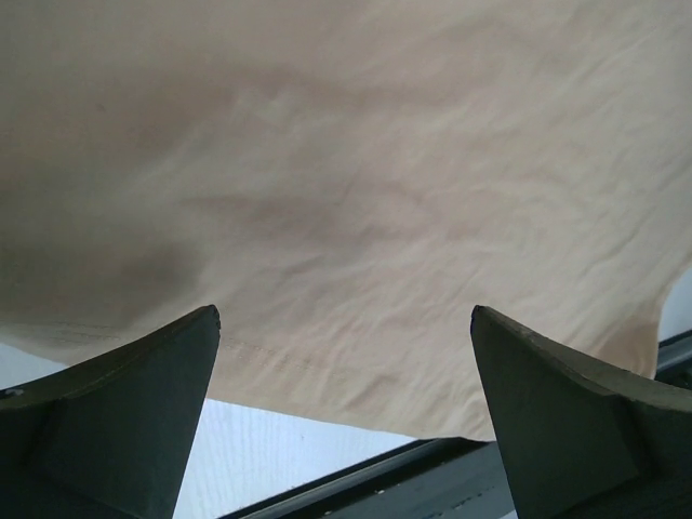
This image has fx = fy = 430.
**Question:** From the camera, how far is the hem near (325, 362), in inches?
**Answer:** 8.4 in

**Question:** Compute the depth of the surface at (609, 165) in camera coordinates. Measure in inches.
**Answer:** 9.1 in

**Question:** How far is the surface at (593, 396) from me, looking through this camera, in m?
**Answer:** 0.074 m

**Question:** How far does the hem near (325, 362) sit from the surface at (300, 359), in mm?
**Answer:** 15 mm

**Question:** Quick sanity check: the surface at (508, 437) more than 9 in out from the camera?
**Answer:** No

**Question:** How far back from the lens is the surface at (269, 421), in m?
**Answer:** 0.213 m

